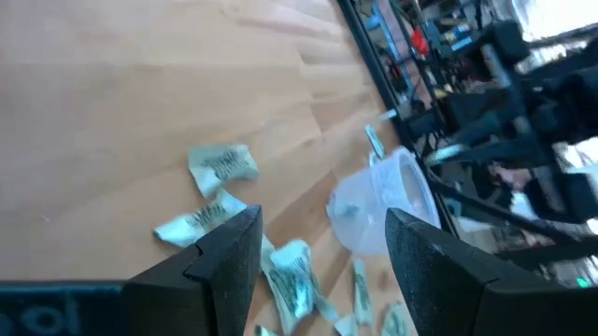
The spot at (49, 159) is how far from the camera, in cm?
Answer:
~13.6 centimeters
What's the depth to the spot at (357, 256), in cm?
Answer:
~33.3 centimeters
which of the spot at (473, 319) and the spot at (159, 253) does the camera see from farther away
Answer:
the spot at (159, 253)
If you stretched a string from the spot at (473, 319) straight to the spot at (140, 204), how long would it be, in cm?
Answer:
~15.9 centimeters
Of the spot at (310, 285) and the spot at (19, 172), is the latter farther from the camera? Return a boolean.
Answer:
false
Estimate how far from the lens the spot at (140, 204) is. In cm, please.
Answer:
~16.2 centimeters
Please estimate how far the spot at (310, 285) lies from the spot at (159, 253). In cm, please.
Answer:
~10.7 centimeters
